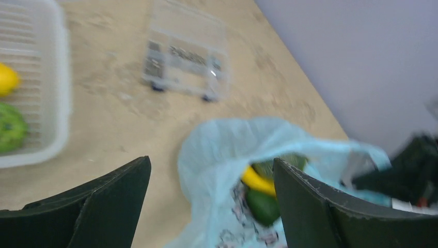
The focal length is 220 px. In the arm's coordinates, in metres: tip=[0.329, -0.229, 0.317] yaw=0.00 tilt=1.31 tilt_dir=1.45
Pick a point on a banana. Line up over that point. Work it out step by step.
Banana: pixel (256, 179)
Going straight down, the gripper lands at: (142, 204)
Error right in the image ~ 0.223 m
Error up in the image ~ 0.059 m
Image right, in the arm's axes = (cos(yaw), sin(yaw)) = (cos(0.00), sin(0.00)) = (1.000, 0.000)
Image up, in the arm's axes = (-sin(yaw), cos(yaw)) = (0.000, 1.000)
Move = error right * image right + error up * image up = 0.223 * (1.000, 0.000) + 0.059 * (0.000, 1.000) = (0.223, 0.059) m
Goal = tip + move = (0.329, -0.229) + (0.223, 0.059) = (0.552, -0.170) m
Distance to move = sqrt(0.223**2 + 0.059**2) = 0.231 m
Already lined up (within 0.02 m)? 0.231 >= 0.02, so no
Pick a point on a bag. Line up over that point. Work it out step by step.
Bag: pixel (206, 149)
Going straight down, the gripper lands at: (142, 204)
Error right in the image ~ 0.090 m
Error up in the image ~ 0.094 m
Image right, in the arm's axes = (cos(yaw), sin(yaw)) = (cos(0.00), sin(0.00)) = (1.000, 0.000)
Image up, in the arm's axes = (-sin(yaw), cos(yaw)) = (0.000, 1.000)
Move = error right * image right + error up * image up = 0.090 * (1.000, 0.000) + 0.094 * (0.000, 1.000) = (0.090, 0.094) m
Goal = tip + move = (0.329, -0.229) + (0.090, 0.094) = (0.419, -0.135) m
Distance to move = sqrt(0.090**2 + 0.094**2) = 0.130 m
Already lined up (within 0.02 m)? 0.130 >= 0.02, so no
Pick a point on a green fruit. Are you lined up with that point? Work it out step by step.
Green fruit: pixel (10, 126)
Going straight down, the gripper lands at: (142, 204)
Error right in the image ~ -0.194 m
Error up in the image ~ 0.082 m
Image right, in the arm's axes = (cos(yaw), sin(yaw)) = (cos(0.00), sin(0.00)) = (1.000, 0.000)
Image up, in the arm's axes = (-sin(yaw), cos(yaw)) = (0.000, 1.000)
Move = error right * image right + error up * image up = -0.194 * (1.000, 0.000) + 0.082 * (0.000, 1.000) = (-0.194, 0.082) m
Goal = tip + move = (0.329, -0.229) + (-0.194, 0.082) = (0.135, -0.147) m
Distance to move = sqrt((-0.194)**2 + 0.082**2) = 0.211 m
Lined up (within 0.02 m)? 0.211 >= 0.02, so no
